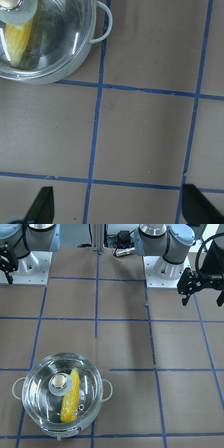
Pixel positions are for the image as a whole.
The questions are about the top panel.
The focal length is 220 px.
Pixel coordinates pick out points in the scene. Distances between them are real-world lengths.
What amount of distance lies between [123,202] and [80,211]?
0.358 ft

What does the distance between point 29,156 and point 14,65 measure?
0.227 m

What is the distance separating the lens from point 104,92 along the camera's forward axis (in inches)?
20.26

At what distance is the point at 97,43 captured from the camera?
0.500 m

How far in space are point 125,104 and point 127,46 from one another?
5.27 inches

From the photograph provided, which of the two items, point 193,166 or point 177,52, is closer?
point 177,52

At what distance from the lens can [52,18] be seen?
44.6 centimetres

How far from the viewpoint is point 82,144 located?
1.719ft

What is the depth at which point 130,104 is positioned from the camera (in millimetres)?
524

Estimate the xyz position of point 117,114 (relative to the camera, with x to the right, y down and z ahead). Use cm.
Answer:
(1.3, 0.6, 52.3)

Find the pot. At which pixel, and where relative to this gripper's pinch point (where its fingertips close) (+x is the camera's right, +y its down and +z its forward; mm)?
[67, 70], offset (-88, -136, 244)

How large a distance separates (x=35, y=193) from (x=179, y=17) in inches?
21.49

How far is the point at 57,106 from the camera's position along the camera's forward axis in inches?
20.01

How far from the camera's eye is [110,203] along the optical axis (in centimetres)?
54.8

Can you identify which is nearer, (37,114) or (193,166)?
(37,114)

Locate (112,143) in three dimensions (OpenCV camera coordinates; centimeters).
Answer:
(0.0, 7.6, 53.0)

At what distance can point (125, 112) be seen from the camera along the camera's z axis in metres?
0.525

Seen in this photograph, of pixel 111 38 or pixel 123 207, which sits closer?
pixel 111 38
